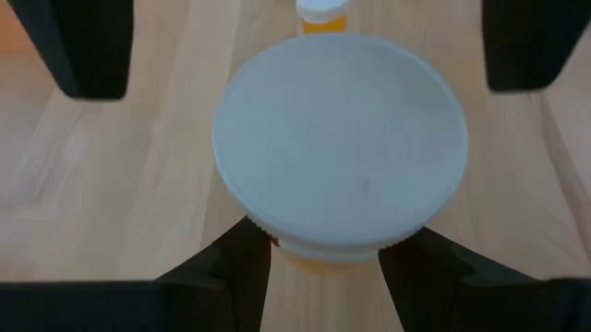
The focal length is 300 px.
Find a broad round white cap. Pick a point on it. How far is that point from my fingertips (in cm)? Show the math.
Where the fingertips would meet: pixel (325, 221), depth ≈ 11.0 cm
Broad round white cap: pixel (342, 132), depth ≈ 5.1 cm
Ahead = object depth − fingertip depth = 5.1 − 11.0 = -5.9 cm
Right of the fingertips ≈ -0.3 cm
Down from the fingertips ≈ -2.5 cm
Straight-line distance = √(ahead² + right² + down²) = √((-5.9)² + (-0.3)² + (-2.5)²) = 6.4 cm
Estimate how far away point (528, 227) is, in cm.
14.4
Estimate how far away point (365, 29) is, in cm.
21.6
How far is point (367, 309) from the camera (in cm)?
13.7
